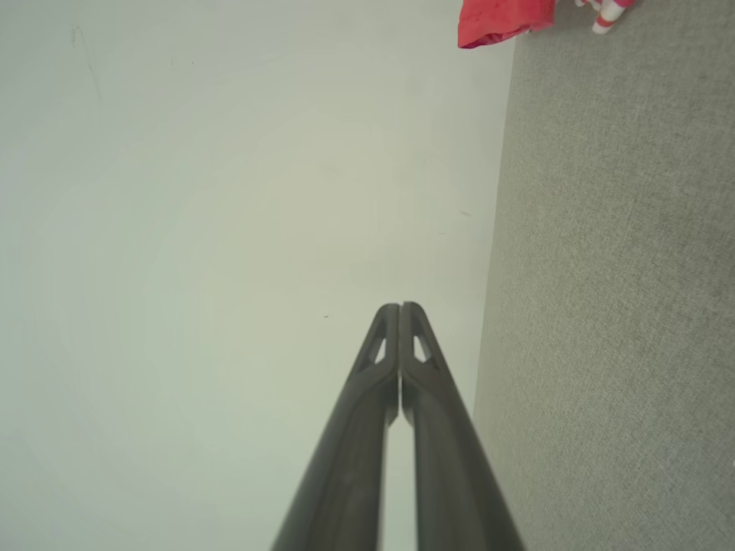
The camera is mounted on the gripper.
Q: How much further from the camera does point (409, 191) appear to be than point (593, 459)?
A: About 0.344 metres
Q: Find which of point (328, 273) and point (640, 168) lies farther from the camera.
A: Point (328, 273)
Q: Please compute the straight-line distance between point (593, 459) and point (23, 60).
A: About 0.784 metres
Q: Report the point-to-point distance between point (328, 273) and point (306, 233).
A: About 0.078 metres
